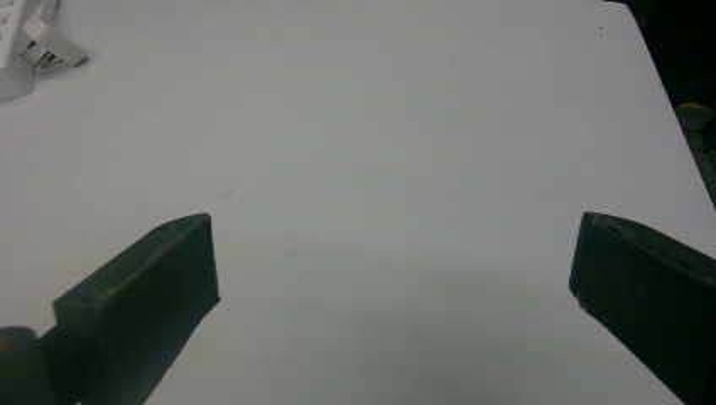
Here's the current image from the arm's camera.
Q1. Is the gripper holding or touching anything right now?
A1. No, the gripper is open and nothing is between its jaws.

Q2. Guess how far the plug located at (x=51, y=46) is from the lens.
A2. About 30.1 cm.

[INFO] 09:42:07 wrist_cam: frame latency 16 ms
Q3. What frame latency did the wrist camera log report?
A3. The log reported a frame latency of 16 ms.

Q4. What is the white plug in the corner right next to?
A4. a white power strip-like object

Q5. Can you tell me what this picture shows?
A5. It shows two dark gripper jaws held open over a mostly bare white surface, with a white plug and part of another white object in the top left corner.

